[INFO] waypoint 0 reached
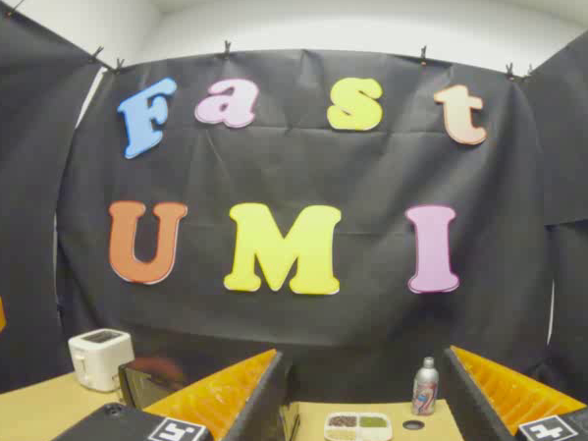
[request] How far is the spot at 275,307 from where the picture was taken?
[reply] 904 mm
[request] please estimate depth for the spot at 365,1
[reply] 1447 mm
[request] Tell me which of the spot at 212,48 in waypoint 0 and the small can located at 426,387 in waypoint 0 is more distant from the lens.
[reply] the spot at 212,48 in waypoint 0
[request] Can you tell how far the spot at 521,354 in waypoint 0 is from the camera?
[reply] 735 mm
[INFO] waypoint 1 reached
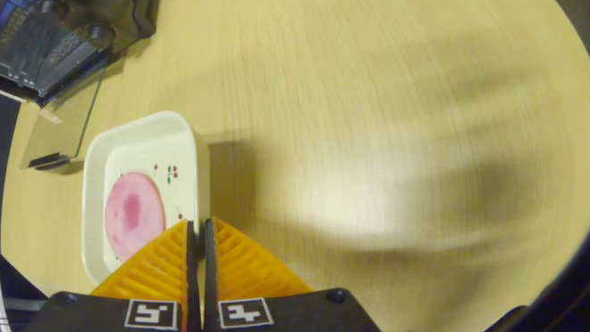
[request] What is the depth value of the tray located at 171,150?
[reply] 176 mm
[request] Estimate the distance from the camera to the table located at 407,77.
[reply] 187 mm
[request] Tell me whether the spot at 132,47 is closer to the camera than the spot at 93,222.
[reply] no
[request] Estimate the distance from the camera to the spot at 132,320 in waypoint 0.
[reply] 946 mm
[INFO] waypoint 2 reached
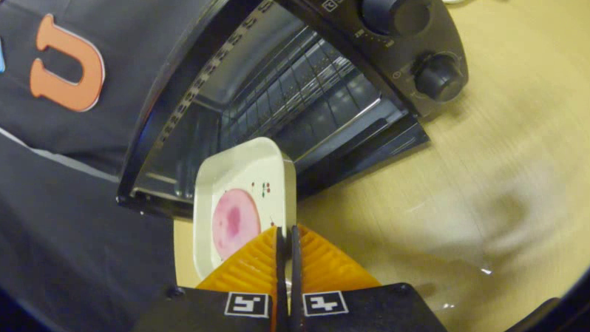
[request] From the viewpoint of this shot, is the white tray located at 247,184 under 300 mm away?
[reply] yes
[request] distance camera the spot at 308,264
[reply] 108 mm
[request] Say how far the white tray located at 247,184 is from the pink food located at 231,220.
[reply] 42 mm
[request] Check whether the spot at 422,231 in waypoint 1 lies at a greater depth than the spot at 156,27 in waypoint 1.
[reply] no
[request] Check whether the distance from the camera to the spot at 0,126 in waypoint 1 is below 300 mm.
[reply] no
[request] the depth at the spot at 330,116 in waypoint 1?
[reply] 207 mm
